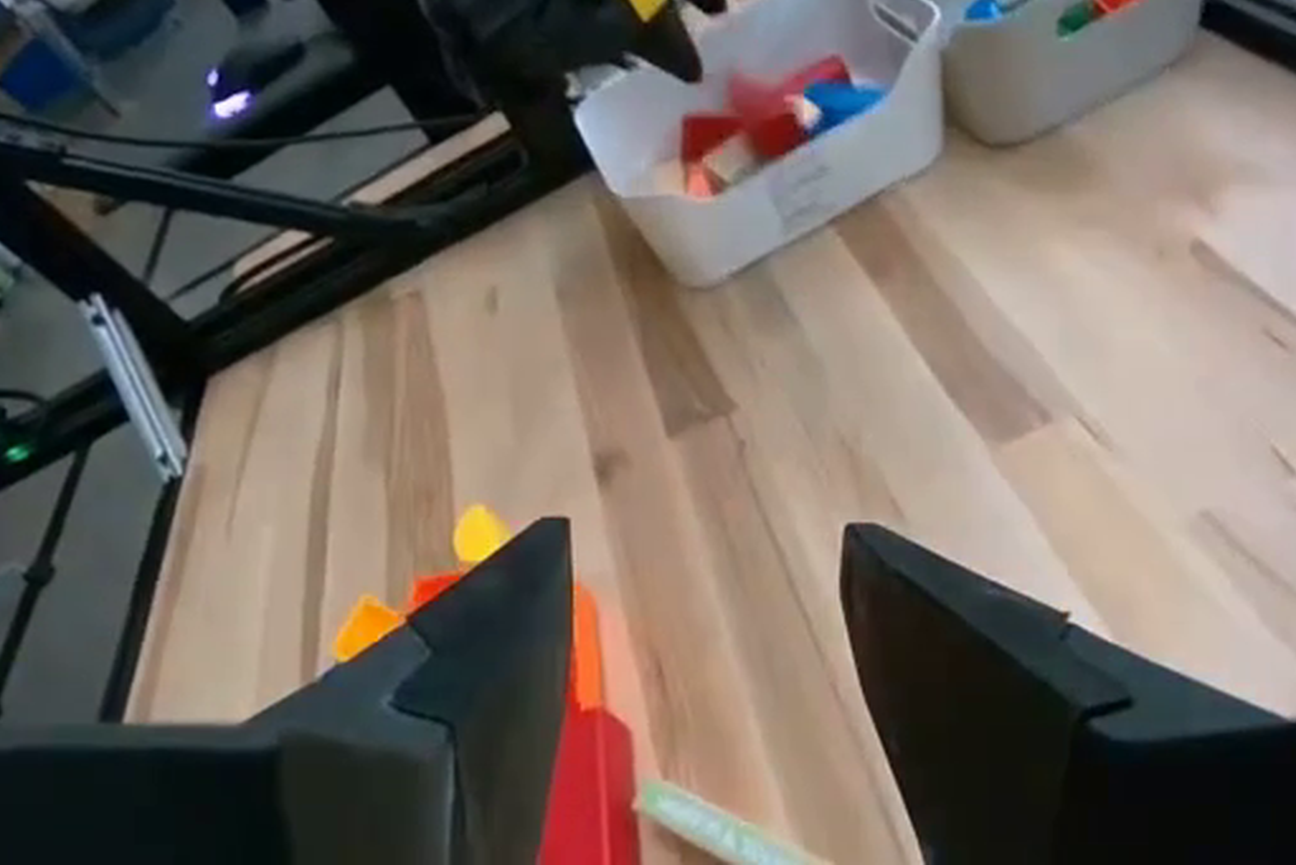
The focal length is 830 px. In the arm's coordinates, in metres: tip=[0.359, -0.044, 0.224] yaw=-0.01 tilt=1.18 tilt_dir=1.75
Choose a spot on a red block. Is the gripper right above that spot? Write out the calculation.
Red block: at (589, 828)
Going straight down, the gripper lands: below the picture
Offset right in the picture ≈ -0.115 m
Offset up in the picture ≈ 0.039 m
Picture right, in the arm's axes = (cos(yaw), sin(yaw)) = (cos(-0.01), sin(-0.01)) = (1.000, -0.010)
Picture up, in the arm's axes = (-sin(yaw), cos(yaw)) = (0.010, 1.000)
Move = offset right × picture right + offset up × picture up = -0.115 × (1.000, -0.010) + 0.039 × (0.010, 1.000) = (-0.115, 0.040) m
New position = tip + move = (0.359, -0.044) + (-0.115, 0.040) = (0.244, -0.004) m
Length of the move = √((-0.115)² + 0.040²) = 0.122 m
Lined up (within 0.02 m)? 0.122 ≥ 0.02, so no
